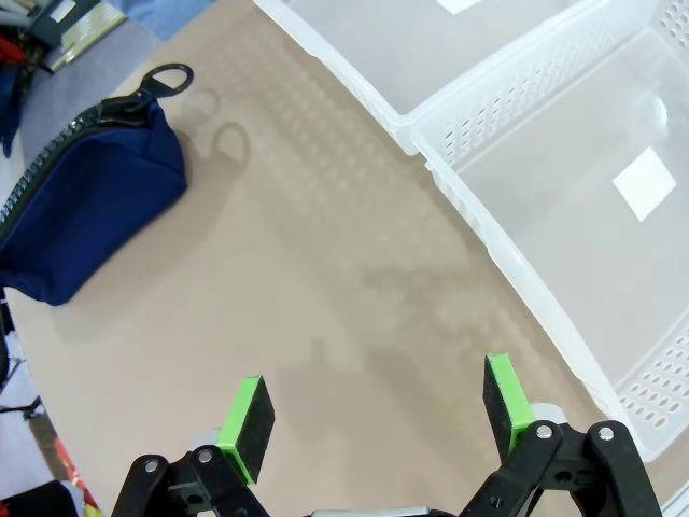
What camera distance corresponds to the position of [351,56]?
0.882 feet

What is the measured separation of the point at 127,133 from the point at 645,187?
14.14 inches

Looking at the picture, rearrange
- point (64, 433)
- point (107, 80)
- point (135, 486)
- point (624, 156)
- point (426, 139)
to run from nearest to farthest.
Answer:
point (135, 486), point (426, 139), point (624, 156), point (64, 433), point (107, 80)

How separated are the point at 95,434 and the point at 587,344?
16.10 inches

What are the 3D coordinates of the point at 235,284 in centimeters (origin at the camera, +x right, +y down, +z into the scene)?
(-8.0, 1.4, 27.0)

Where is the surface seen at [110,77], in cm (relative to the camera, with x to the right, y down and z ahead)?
(-119.1, -94.3, 154.7)

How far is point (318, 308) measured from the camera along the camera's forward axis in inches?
10.08

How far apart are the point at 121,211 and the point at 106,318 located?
9.7 cm

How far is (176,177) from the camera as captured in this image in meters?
0.268

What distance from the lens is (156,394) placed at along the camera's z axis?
0.275 meters

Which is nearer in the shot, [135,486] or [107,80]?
[135,486]

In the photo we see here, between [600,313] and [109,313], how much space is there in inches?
14.85

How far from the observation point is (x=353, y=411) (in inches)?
9.63

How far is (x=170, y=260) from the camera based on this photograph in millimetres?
283

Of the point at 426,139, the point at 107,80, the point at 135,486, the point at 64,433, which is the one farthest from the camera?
the point at 107,80

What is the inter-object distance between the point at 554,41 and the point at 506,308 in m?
0.166

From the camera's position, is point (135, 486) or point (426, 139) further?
point (426, 139)

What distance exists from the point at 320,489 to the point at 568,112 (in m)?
0.319

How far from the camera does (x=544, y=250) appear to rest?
0.228 metres

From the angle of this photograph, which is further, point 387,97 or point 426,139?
point 387,97

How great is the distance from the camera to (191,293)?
0.907 feet

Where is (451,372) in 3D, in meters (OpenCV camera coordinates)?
(0.066, 0.068, 0.235)

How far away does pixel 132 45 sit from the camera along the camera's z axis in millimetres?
1540
